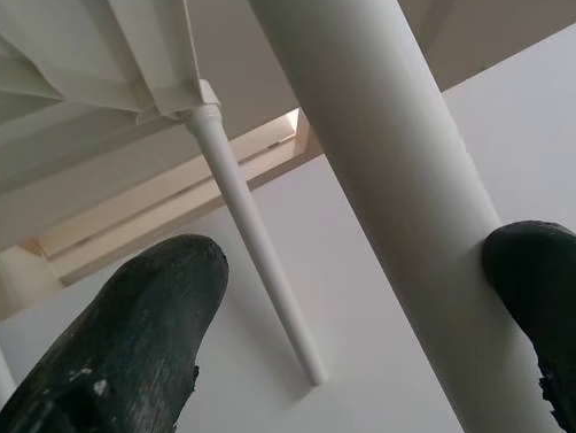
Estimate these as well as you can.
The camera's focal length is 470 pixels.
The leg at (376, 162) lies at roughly 9.1 centimetres from the camera.
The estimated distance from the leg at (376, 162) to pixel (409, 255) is 2.0 centimetres.
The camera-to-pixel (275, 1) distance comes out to 8.9 centimetres.
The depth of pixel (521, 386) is 9.1 centimetres.
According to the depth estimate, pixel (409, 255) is 9.4 centimetres from the camera.
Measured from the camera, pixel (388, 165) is 9.1 centimetres away.
